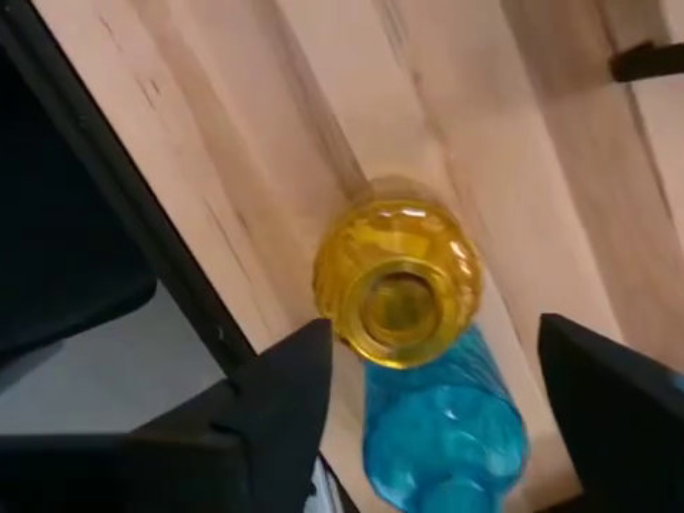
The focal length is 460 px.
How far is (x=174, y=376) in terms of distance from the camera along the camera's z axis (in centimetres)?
106.4

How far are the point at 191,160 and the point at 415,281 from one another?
139 millimetres

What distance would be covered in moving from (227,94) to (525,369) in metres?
0.20

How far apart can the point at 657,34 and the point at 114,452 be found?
9.85 inches

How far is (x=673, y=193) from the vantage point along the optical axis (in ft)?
0.69

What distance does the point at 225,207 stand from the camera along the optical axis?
233mm

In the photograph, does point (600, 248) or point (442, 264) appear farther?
point (600, 248)

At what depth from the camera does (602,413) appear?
0.07m

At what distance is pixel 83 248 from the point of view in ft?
1.33

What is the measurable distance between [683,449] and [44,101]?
0.26m

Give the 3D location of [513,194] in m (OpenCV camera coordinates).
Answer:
(0.084, -0.030, 0.219)

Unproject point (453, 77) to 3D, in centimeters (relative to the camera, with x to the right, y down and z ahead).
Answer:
(5.1, -8.1, 20.7)

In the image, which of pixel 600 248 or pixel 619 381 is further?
pixel 600 248

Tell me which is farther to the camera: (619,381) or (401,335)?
(401,335)

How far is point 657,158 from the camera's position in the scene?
0.681 feet

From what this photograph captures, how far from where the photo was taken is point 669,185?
211 millimetres

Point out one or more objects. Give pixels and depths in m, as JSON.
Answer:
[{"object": "teal vase", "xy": [445, 419], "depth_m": 0.153}, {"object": "yellow vase", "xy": [396, 291], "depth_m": 0.139}]

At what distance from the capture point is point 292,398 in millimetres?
77
